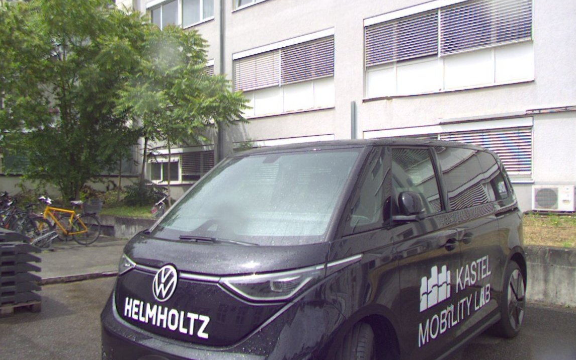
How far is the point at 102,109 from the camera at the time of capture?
13.7 meters

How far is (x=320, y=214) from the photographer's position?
4794 millimetres

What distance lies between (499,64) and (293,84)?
6129 millimetres

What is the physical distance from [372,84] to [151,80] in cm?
633

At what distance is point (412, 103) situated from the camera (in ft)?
44.6

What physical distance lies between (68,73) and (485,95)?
11241mm

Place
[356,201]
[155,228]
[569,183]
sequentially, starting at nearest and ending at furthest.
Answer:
[356,201] → [155,228] → [569,183]

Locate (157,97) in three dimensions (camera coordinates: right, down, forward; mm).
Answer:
(-3389, -2054, 12629)

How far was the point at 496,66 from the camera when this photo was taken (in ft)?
40.7

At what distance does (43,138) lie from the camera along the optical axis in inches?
553

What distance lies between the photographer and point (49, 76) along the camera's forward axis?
13.6m

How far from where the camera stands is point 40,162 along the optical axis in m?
15.3

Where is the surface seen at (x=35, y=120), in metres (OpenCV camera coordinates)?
(-6.80, -1.55, 12.83)

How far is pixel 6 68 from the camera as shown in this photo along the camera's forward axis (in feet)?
47.1

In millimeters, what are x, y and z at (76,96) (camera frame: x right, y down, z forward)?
(-6106, -2313, 13840)

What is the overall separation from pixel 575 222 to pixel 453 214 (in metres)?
6.76

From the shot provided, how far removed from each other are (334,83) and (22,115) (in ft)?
28.9

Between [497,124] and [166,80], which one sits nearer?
[497,124]

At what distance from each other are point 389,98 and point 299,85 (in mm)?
3264

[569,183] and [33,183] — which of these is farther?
[33,183]

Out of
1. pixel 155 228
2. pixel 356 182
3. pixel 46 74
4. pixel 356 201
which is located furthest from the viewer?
pixel 46 74

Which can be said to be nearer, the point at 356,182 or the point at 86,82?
the point at 356,182

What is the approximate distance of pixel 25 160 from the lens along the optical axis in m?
15.3
